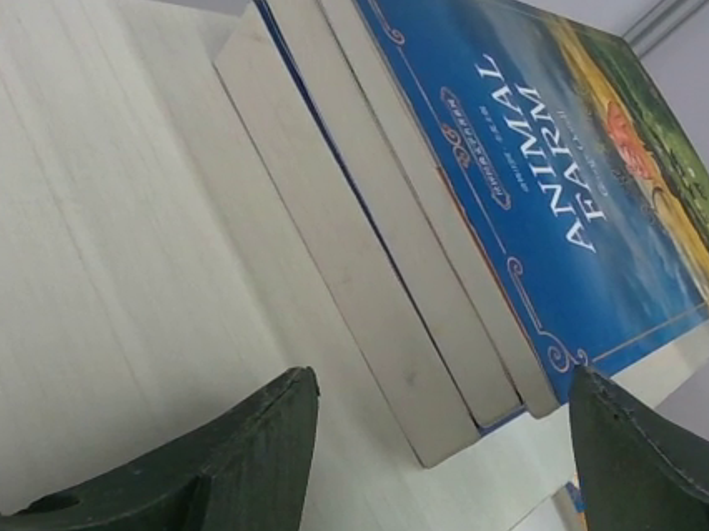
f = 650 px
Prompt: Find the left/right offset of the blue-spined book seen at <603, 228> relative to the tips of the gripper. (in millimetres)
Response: right by 53

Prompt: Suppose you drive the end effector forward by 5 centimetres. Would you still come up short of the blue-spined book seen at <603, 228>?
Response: Yes

